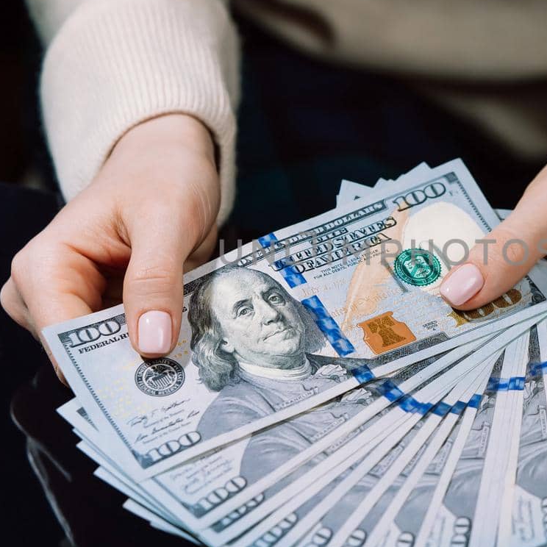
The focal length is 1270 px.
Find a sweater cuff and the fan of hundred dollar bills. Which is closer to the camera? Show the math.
Sweater cuff: pixel (140, 76), depth ≈ 47.3 cm
Fan of hundred dollar bills: pixel (390, 415), depth ≈ 40.4 cm
Comparison: 40.4 < 47.3
Answer: fan of hundred dollar bills
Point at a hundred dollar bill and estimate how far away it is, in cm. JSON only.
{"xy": [292, 324], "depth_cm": 43.4}
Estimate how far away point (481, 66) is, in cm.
58.9
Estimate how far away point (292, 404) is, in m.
0.408
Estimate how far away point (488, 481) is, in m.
0.379
